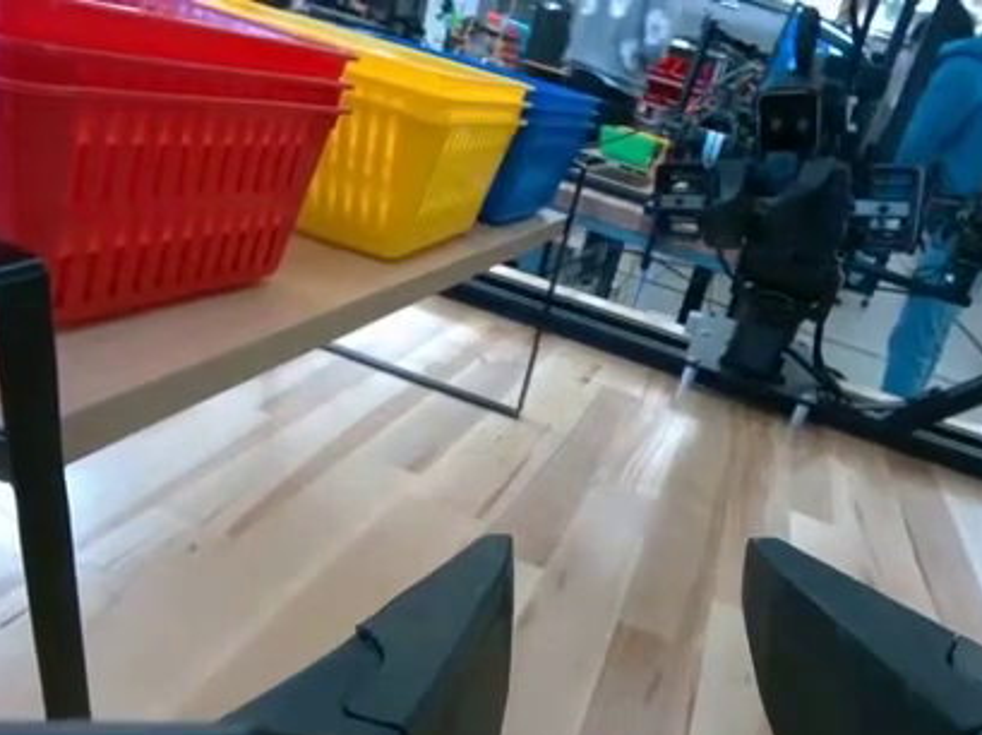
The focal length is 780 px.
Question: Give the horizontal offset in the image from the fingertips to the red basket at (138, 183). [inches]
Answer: Approximately 4.3 in to the left.

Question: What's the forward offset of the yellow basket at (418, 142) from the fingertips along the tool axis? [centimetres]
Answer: 19.8 cm from the fingertips.

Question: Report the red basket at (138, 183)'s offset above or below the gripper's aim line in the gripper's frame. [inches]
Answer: The gripper's vertical error to the red basket at (138, 183), expressed in its own frame, is 2.0 in up.

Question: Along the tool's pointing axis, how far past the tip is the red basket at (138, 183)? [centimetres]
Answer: 8.9 cm ahead.

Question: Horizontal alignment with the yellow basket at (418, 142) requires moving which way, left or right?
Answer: I'm going with left.

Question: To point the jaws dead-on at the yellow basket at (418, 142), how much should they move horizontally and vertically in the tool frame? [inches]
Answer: Go 2.6 in to the left and 2.4 in up.

